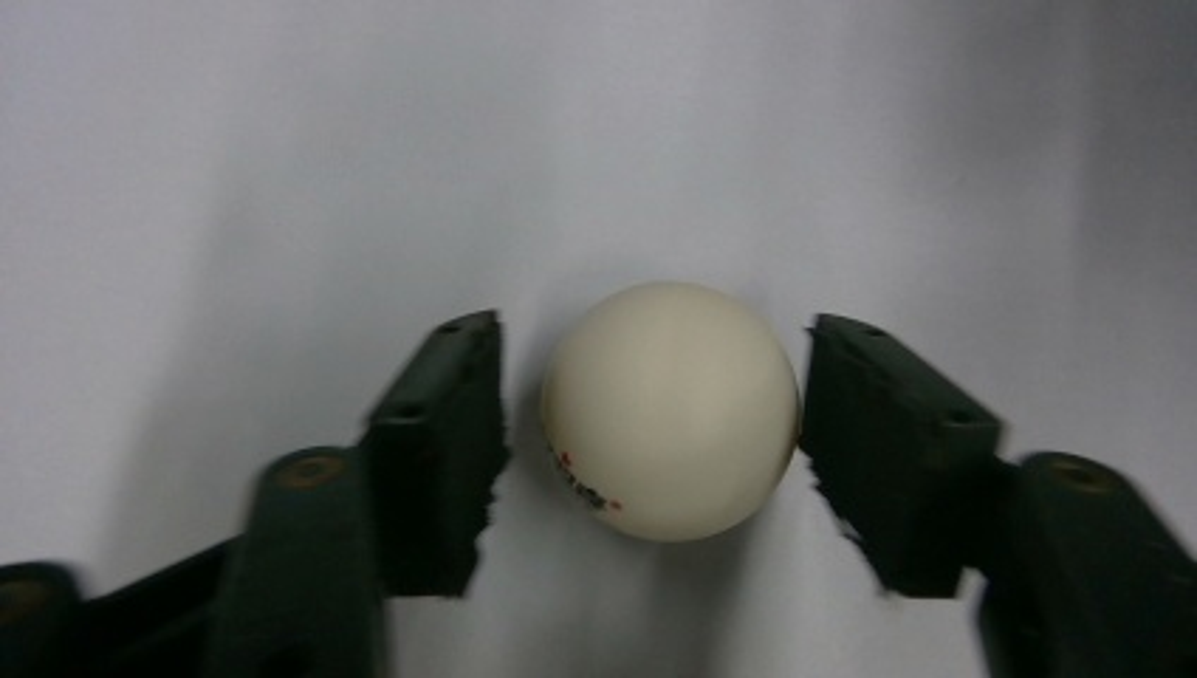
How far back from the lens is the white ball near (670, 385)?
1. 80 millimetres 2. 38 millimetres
1
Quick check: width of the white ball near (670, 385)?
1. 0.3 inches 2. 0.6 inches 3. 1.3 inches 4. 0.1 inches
3
